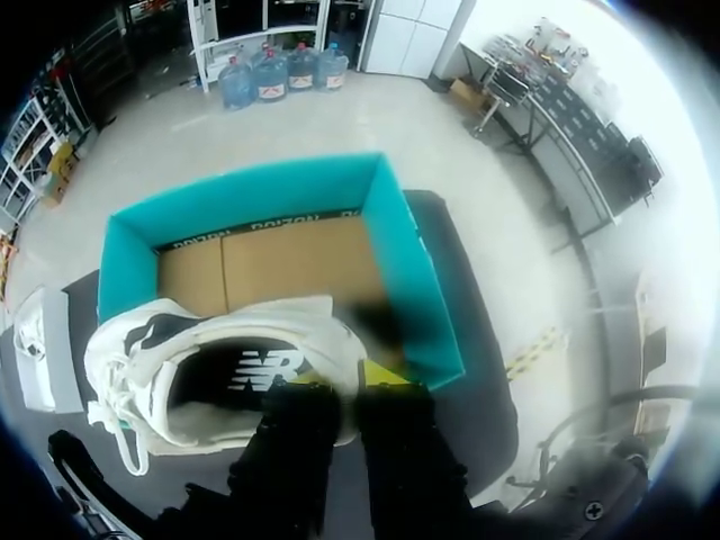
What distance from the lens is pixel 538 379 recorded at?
1.188 meters

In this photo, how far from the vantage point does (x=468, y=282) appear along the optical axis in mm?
419

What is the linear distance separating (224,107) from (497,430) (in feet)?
8.383

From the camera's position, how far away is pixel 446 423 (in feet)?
1.086

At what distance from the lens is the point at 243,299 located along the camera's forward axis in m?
0.344

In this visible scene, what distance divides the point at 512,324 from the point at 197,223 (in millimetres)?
1676

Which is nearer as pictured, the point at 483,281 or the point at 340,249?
the point at 340,249

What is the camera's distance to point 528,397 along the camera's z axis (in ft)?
3.736

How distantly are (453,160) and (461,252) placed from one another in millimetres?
1596

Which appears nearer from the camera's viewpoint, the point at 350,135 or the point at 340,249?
the point at 340,249

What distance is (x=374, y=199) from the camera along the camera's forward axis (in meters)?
0.349

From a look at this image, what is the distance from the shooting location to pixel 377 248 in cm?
37.9

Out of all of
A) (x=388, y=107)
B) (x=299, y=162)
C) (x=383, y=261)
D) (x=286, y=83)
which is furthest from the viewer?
(x=388, y=107)

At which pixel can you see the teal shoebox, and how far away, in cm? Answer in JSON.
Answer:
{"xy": [408, 260], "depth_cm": 28.6}

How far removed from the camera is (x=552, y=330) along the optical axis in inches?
52.24

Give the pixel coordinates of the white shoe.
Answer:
(146, 360)

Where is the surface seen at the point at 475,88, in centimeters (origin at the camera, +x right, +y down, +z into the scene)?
(134.4, -202.0, 175.1)

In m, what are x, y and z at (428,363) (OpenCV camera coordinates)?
(0.097, 0.118, 0.280)

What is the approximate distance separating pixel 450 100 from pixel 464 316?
8.988ft
